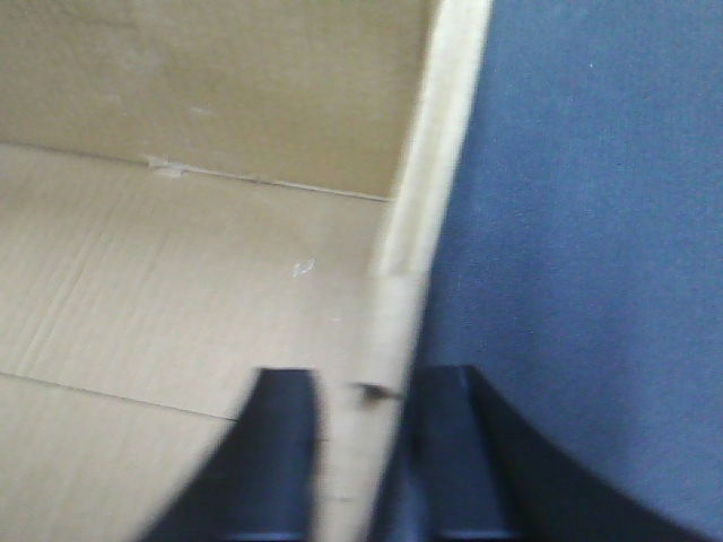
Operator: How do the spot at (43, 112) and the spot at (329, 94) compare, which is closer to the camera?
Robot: The spot at (329, 94) is in front.
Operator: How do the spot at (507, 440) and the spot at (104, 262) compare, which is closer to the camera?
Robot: The spot at (507, 440) is in front.
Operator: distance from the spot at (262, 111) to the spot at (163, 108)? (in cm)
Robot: ~6.0cm
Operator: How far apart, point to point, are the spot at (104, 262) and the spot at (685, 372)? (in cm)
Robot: Estimated: 34.0cm.
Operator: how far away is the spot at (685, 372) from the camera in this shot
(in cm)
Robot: About 30.6cm.
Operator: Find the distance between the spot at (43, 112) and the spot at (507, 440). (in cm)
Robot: Roughly 34.9cm in a straight line.
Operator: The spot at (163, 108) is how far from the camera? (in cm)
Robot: The camera is 31.2cm from the spot at (163, 108).
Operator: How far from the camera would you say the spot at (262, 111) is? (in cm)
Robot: Close to 29.7cm.
